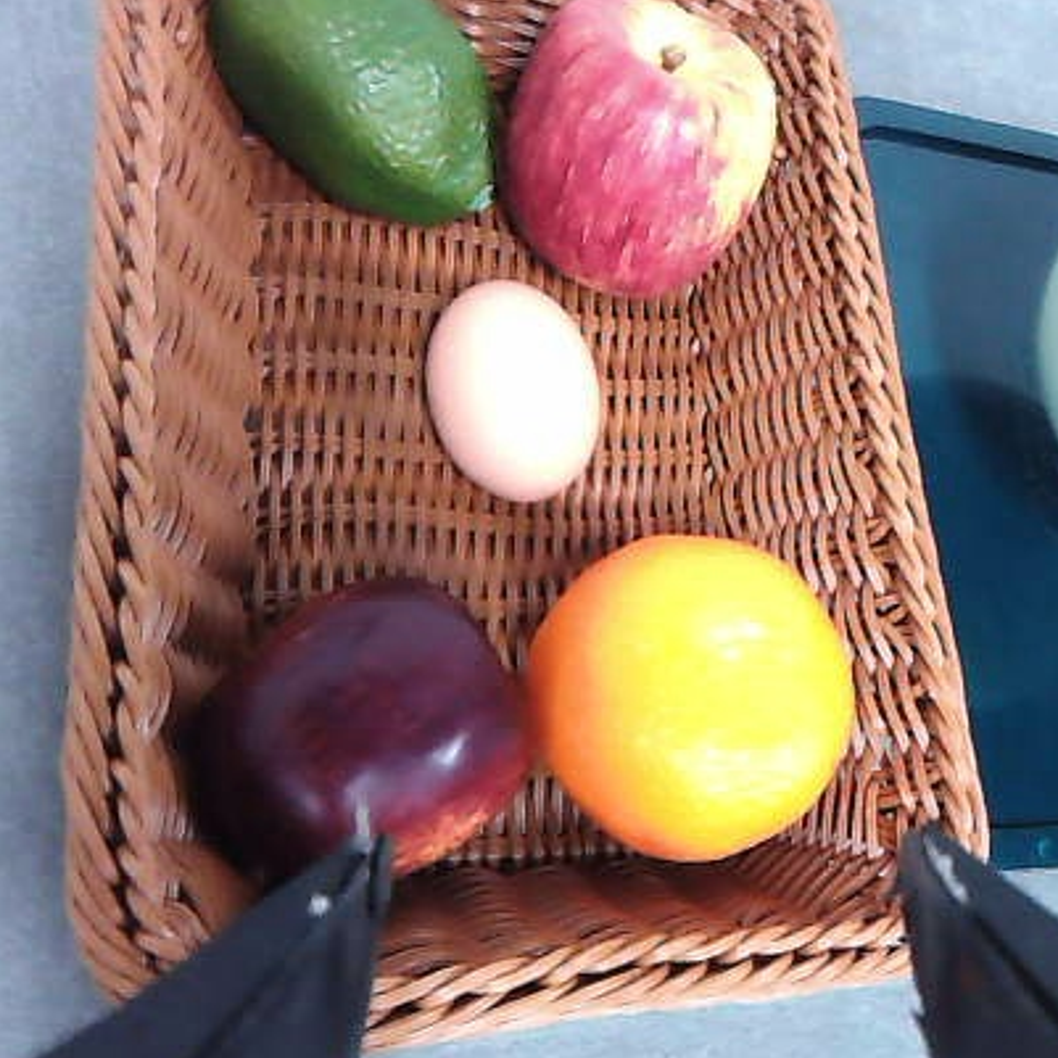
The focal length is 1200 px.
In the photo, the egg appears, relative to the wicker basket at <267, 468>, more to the right.
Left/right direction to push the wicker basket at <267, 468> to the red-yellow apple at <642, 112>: right.
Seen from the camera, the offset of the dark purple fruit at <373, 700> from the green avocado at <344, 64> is 0.8 inches right, 5.9 inches down and 2.3 inches back.
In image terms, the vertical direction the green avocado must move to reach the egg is down.
